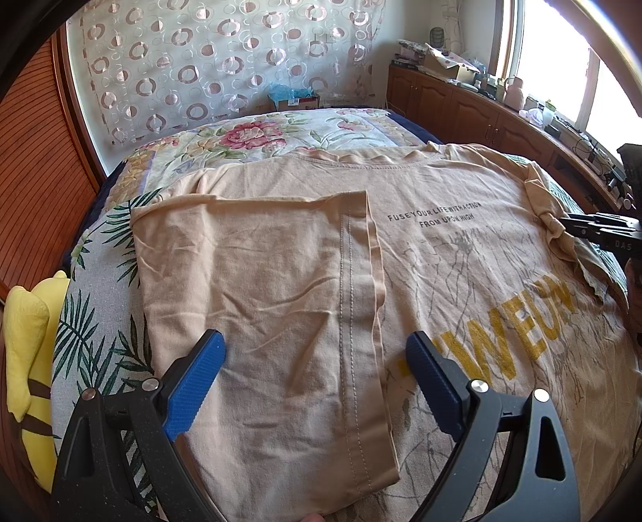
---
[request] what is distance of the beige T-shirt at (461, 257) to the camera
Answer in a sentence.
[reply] Looking through the camera, the beige T-shirt at (461, 257) is about 0.144 meters away.
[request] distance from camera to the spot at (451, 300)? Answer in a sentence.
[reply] The depth of the spot at (451, 300) is 0.127 meters.
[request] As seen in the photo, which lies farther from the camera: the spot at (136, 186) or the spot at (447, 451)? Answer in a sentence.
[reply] Ranking the spot at (136, 186) and the spot at (447, 451) by depth, the farther comes out as the spot at (136, 186).
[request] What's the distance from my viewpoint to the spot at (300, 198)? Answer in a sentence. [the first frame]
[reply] In camera coordinates, the spot at (300, 198) has a depth of 0.168 meters.
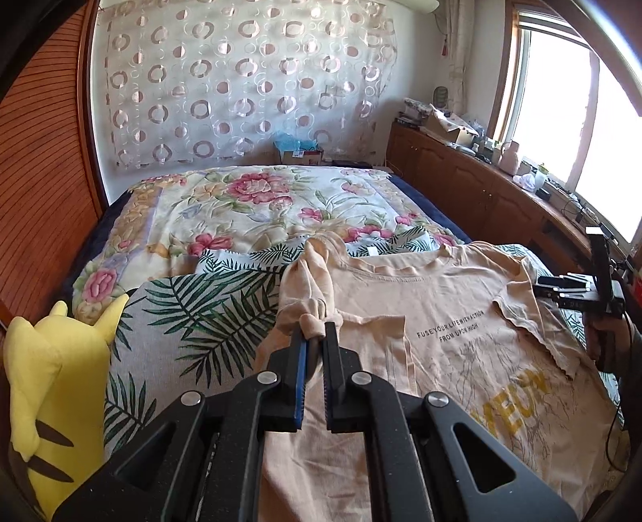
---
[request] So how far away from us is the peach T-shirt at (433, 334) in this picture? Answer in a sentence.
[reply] The peach T-shirt at (433, 334) lies at roughly 0.210 meters from the camera.
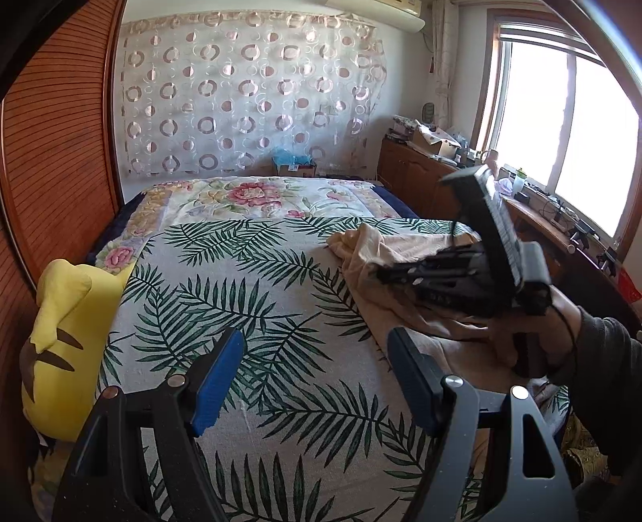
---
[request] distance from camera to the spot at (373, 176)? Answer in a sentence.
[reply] Measured from the camera, the spot at (373, 176) is 2.215 meters away.
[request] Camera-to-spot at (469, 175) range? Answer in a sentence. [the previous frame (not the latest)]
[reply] From the lens, the spot at (469, 175) is about 1.267 meters away.
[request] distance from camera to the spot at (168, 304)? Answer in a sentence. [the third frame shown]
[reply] The photo places the spot at (168, 304) at a depth of 0.242 meters.
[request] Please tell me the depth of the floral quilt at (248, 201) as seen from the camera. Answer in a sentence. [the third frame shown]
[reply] Measured from the camera, the floral quilt at (248, 201) is 1.049 meters away.
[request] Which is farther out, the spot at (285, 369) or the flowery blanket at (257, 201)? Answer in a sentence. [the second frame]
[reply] Between the spot at (285, 369) and the flowery blanket at (257, 201), the one lying at greater depth is the flowery blanket at (257, 201).
